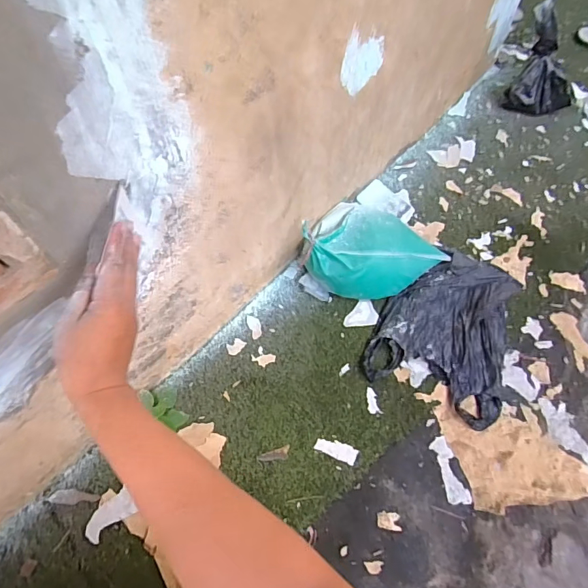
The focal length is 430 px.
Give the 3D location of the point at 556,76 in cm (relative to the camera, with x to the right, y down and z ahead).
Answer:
(68.5, -57.0, 112.9)

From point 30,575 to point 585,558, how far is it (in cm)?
86.6

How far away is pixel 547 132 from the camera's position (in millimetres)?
1168

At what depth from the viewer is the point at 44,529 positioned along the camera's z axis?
681 mm

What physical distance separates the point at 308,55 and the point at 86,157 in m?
0.33

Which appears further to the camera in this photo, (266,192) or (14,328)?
(266,192)

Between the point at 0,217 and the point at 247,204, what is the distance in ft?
1.15

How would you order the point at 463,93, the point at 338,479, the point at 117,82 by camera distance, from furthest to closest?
the point at 463,93
the point at 338,479
the point at 117,82

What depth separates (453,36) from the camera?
0.91 meters

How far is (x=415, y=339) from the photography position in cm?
85.7

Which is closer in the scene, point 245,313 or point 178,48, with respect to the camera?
point 178,48

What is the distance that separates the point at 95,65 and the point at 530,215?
993 mm

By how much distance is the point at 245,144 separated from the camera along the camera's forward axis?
1.833ft

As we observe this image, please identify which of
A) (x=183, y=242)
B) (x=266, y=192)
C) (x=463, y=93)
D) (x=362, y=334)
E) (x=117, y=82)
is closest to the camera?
(x=117, y=82)

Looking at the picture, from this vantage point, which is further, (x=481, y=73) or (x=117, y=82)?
(x=481, y=73)

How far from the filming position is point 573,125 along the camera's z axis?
1189mm

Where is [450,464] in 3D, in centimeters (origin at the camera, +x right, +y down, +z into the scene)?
(27.5, 29.9, 77.7)

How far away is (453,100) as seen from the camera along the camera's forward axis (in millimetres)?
1163

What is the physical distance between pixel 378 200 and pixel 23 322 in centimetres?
78.7

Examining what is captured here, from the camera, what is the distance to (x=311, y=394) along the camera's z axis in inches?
31.83

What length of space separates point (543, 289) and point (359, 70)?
2.044ft

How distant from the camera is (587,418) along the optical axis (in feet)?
2.66

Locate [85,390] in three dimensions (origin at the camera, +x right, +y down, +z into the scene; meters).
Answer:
(-0.187, 0.086, 0.379)
